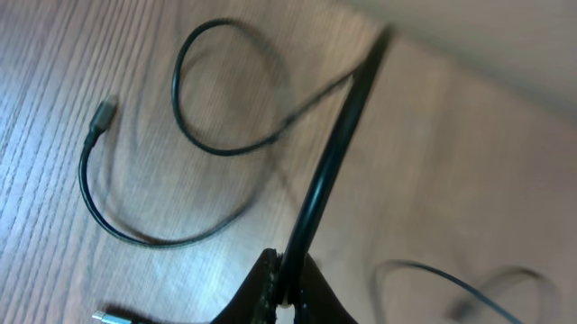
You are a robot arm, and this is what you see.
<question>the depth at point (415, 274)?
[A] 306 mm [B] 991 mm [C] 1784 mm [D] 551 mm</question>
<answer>A</answer>
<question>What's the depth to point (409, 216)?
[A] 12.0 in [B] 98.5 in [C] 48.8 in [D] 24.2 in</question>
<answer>A</answer>
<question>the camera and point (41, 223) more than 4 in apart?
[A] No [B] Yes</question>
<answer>B</answer>
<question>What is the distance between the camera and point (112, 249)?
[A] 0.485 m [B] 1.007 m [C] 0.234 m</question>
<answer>C</answer>
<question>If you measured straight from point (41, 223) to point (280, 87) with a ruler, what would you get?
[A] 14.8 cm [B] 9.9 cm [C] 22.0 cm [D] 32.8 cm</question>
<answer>C</answer>
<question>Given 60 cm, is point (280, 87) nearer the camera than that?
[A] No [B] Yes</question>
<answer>B</answer>
